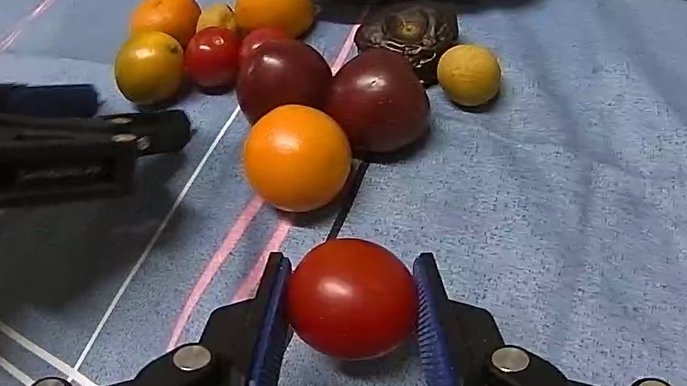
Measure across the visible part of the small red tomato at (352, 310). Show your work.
True size: about 3.0 cm
Edge pixels: (352, 238), (352, 361)
Apparent size = 361 - 238 = 123 px
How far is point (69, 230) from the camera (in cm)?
18.8
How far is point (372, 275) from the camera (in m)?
0.108
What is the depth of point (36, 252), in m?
0.183
